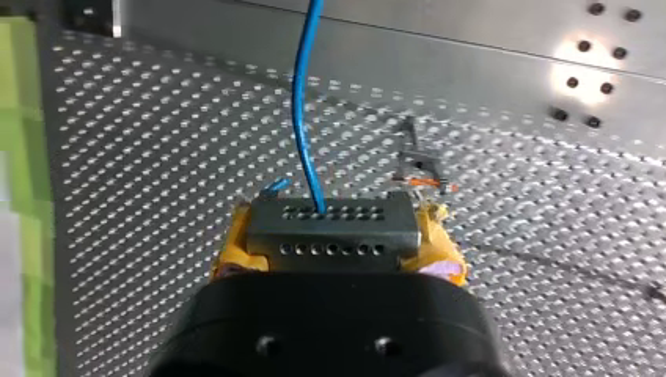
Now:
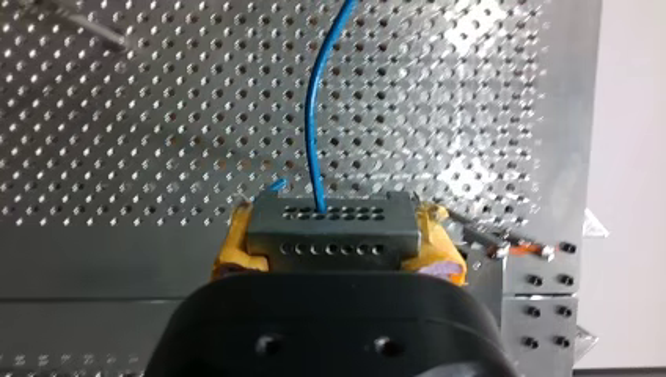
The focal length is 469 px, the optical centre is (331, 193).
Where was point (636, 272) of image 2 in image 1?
out of view
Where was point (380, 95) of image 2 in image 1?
out of view
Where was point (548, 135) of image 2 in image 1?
out of view
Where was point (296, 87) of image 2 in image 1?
out of view
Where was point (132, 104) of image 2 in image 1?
out of view
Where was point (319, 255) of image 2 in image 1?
moved
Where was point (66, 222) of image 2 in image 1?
out of view
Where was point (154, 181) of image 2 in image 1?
out of view
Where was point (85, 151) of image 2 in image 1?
out of view
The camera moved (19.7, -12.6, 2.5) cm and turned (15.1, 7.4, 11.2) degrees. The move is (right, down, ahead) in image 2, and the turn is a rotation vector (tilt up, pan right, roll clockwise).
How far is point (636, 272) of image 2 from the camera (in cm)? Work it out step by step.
In image 1: out of view, so can't triangulate
Depth ≈ 47.0 cm
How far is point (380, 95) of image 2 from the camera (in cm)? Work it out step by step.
In image 1: out of view, so can't triangulate
Depth ≈ 41.3 cm
